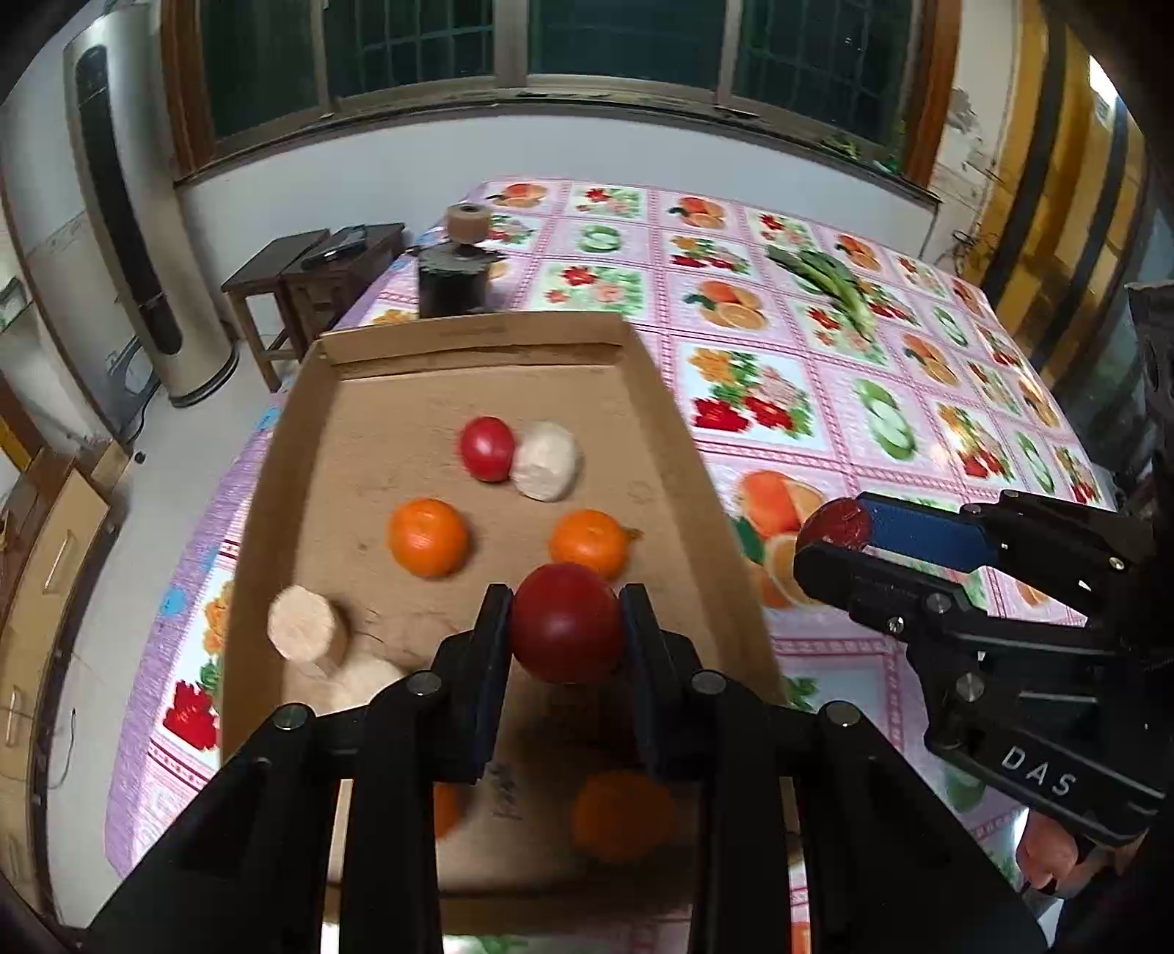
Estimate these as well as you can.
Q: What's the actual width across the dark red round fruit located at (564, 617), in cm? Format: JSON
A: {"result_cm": 2.7}
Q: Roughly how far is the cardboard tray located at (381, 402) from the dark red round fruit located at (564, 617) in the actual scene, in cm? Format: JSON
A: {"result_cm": 21.4}
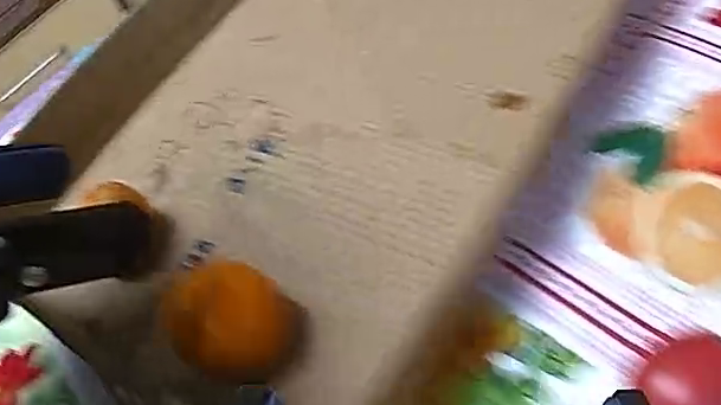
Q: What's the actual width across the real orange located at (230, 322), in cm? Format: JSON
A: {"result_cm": 4.2}
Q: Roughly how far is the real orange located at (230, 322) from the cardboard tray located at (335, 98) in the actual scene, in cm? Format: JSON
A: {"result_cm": 12.0}
